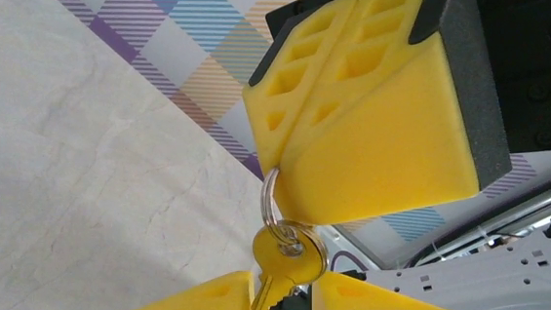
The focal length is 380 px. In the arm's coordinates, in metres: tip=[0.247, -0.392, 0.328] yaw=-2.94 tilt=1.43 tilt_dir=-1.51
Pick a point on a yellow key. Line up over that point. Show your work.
Yellow key: at (284, 272)
Spot straight below the gripper: (283, 291)
Error right in the picture ≈ -0.006 m
Error up in the picture ≈ -0.001 m
Picture right, in the arm's axes = (cos(yaw), sin(yaw)) = (cos(-2.94), sin(-2.94)) = (-0.980, -0.200)
Picture up, in the arm's axes = (-sin(yaw), cos(yaw)) = (0.200, -0.980)
Move = error right × picture right + error up × picture up = -0.006 × (-0.980, -0.200) + (-0.001) × (0.200, -0.980) = (0.006, 0.002) m
Goal = tip + move = (0.247, -0.392) + (0.006, 0.002) = (0.253, -0.390) m
Distance to move = √(0.006² + 0.002²) = 0.006 m
Lined up before the move (within 0.02 m)? 0.006 < 0.02, so yes
